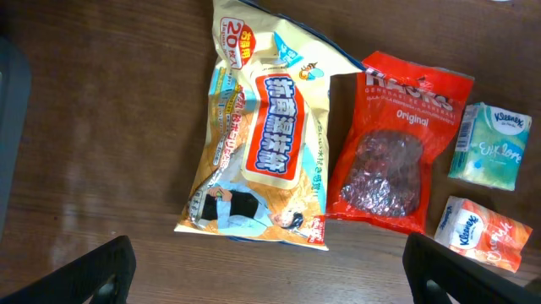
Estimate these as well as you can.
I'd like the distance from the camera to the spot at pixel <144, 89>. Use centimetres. 25.1
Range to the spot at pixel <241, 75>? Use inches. 8.9
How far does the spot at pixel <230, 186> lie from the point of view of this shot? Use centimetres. 22.9
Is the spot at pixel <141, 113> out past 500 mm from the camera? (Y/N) N
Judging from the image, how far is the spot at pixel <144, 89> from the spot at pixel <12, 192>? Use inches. 5.9
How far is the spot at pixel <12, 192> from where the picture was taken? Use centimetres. 24.5
